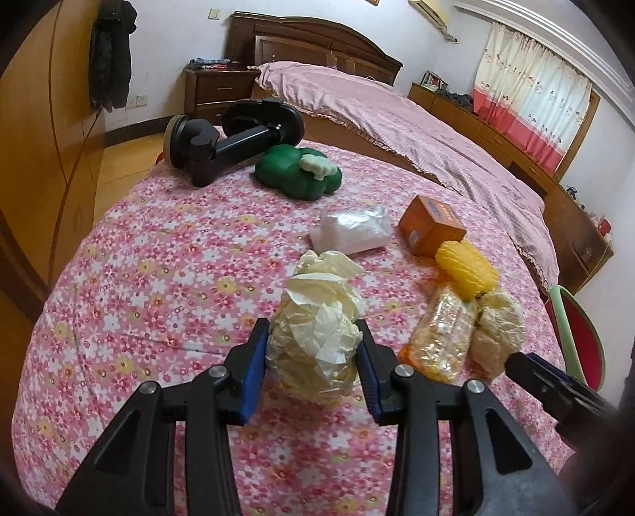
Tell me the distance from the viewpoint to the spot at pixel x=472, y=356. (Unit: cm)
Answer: roughly 15.8 cm
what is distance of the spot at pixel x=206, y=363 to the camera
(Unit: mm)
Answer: roughly 117 mm
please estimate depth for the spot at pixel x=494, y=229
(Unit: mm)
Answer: roughly 351 mm
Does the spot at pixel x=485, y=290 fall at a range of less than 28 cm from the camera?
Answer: yes
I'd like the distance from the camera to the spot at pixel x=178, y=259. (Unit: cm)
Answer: roughly 15.3 cm
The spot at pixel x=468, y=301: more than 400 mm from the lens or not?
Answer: no
